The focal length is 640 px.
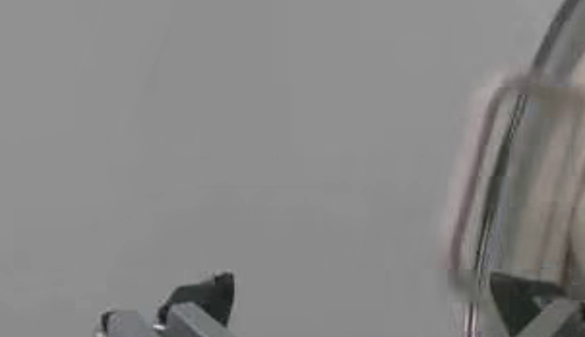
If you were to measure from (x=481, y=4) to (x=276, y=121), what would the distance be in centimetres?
20.3

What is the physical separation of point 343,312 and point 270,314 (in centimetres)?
6.3

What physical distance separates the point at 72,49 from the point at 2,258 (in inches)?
7.32

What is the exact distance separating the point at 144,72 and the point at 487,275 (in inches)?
12.82

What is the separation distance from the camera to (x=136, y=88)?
0.540m

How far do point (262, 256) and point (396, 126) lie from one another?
15.9cm

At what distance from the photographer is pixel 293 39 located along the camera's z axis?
21.04 inches

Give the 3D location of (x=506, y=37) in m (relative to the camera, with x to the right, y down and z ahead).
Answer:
(0.185, -0.113, 0.534)

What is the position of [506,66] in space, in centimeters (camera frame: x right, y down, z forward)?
(18.5, -8.8, 53.6)

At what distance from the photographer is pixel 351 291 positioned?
55.4 centimetres

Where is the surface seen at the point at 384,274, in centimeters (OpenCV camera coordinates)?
(8.0, 9.1, 55.2)

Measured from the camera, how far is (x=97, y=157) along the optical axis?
0.545 m

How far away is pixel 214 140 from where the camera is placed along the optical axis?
0.541 metres

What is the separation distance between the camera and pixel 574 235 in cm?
31.7

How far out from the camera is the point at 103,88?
0.542m

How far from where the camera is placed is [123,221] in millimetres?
548

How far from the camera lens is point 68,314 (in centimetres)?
55.5

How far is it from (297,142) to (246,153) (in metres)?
0.044
